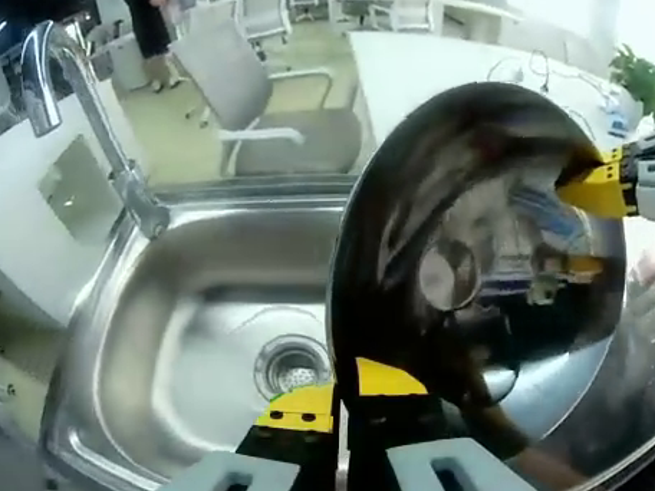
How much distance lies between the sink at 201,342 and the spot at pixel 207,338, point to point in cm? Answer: They're about 1.1 cm apart.
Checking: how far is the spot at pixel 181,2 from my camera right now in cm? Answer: 246.7 cm or so.
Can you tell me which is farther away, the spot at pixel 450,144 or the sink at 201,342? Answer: The sink at 201,342 is the more distant one.
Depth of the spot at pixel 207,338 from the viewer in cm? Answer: 41.2 cm, roughly.
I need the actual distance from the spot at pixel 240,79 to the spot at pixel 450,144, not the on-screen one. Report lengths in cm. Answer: That's roughly 112.3 cm.
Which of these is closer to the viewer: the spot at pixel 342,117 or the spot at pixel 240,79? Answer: Should be the spot at pixel 240,79.
